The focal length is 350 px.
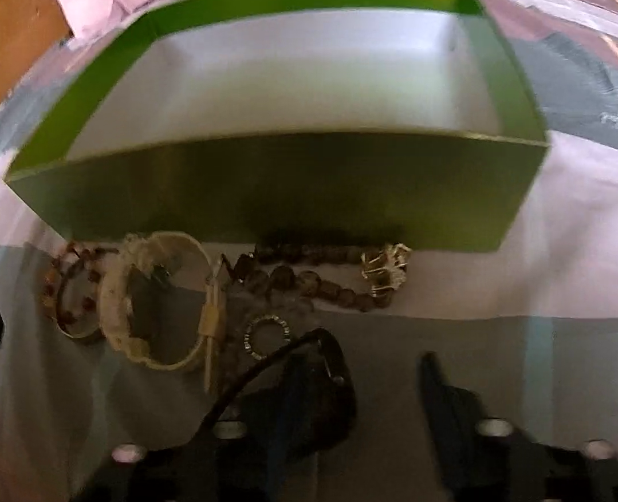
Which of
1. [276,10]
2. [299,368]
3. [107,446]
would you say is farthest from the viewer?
[276,10]

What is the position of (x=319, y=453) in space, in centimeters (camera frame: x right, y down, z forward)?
(0.2, 8.0, 12.4)

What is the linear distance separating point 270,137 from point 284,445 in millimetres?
91

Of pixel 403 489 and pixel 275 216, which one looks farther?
pixel 275 216

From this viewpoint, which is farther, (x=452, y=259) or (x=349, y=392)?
(x=452, y=259)

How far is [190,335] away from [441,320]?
0.12 meters

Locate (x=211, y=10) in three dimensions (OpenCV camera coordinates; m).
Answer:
(-0.092, -0.205, 0.243)

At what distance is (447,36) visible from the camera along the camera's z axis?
0.23 metres

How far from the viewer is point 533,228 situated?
0.15m

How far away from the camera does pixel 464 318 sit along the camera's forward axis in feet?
0.46

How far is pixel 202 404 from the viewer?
0.14m

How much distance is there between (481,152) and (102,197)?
168 mm

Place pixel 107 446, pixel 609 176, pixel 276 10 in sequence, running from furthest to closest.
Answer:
1. pixel 276 10
2. pixel 609 176
3. pixel 107 446

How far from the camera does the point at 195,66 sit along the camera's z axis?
0.29m

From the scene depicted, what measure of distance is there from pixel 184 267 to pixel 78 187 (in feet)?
0.24

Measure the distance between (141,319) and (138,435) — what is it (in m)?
0.06

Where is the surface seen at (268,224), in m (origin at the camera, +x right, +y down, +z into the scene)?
(-0.018, -0.012, 0.158)

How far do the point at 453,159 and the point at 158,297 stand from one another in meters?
0.15

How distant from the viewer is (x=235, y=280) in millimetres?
168

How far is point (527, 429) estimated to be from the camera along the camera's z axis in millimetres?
111

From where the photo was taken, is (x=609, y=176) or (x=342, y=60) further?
(x=342, y=60)

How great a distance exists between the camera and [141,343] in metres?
0.14

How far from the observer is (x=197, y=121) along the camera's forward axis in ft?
0.80
